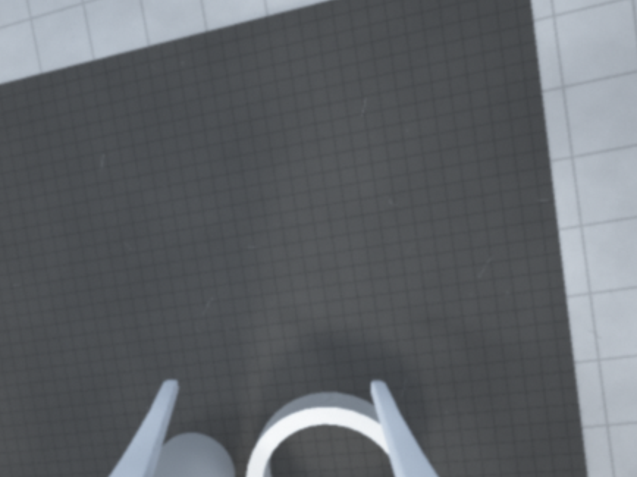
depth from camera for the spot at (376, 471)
In this image, the depth of the spot at (376, 471) is roughly 10.1 inches.

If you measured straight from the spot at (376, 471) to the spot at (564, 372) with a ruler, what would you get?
The spot at (564, 372) lies at a distance from the spot at (376, 471) of about 4.6 inches.

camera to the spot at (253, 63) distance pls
As far as I can tell, the spot at (253, 63) is 10.3 inches from the camera.

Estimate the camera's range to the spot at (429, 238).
Looking through the camera, the spot at (429, 238) is about 10.0 inches away.

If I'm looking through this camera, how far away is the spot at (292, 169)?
Seen from the camera, the spot at (292, 169) lies at a depth of 10.2 inches.

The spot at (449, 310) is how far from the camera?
From where the picture was taken, the spot at (449, 310) is about 10.0 inches away.

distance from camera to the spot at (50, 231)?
Relative to the camera, the spot at (50, 231) sits at a depth of 10.6 inches.

